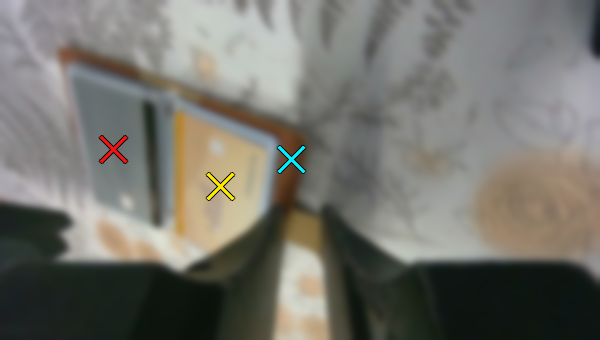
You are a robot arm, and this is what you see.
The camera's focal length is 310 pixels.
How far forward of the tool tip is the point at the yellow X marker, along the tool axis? 1.4 centimetres
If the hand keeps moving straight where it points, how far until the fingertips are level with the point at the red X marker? 4.3 centimetres
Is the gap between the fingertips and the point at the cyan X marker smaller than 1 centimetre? no
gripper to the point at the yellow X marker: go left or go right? left
